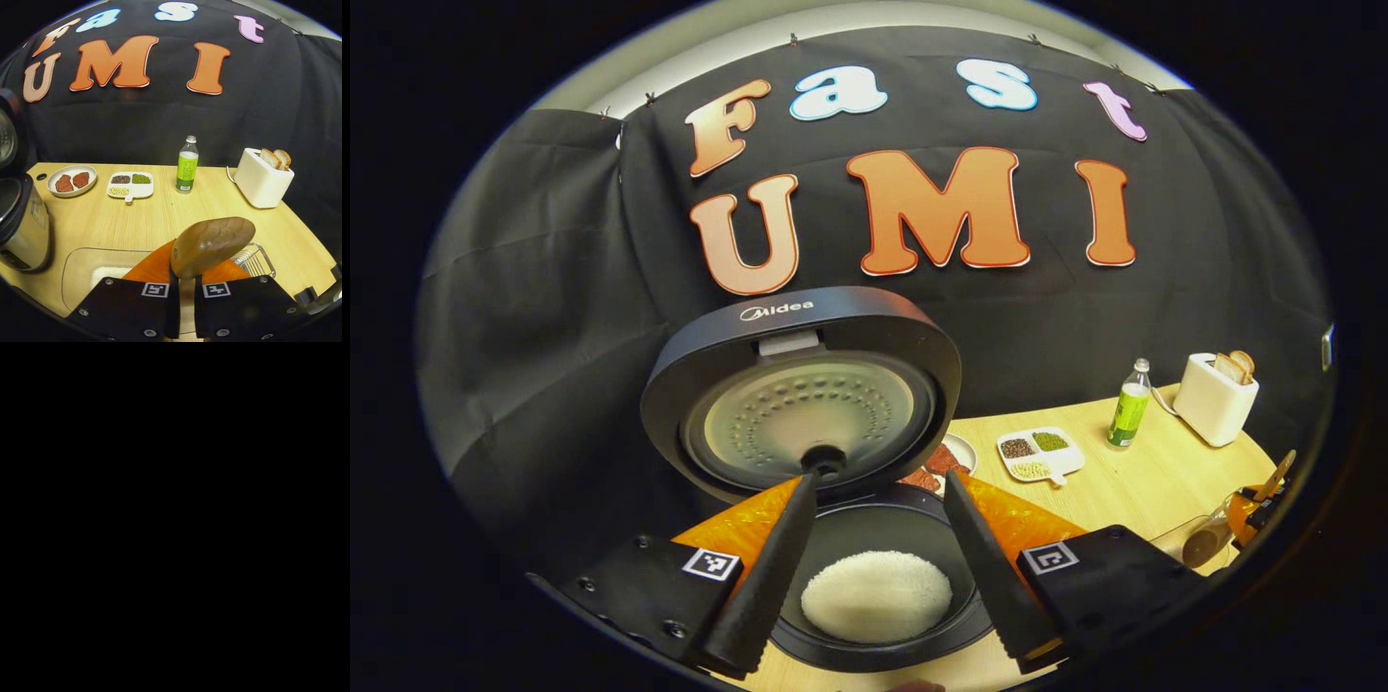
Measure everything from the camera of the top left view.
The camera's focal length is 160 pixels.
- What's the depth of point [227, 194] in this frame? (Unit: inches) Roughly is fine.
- 21 in
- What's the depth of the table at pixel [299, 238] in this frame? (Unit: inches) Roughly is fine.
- 12 in
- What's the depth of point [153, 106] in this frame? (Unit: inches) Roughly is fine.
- 23 in
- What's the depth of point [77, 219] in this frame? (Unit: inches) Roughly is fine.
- 14 in
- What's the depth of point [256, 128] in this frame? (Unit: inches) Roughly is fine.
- 26 in
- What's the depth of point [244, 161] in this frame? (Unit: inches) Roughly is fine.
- 21 in
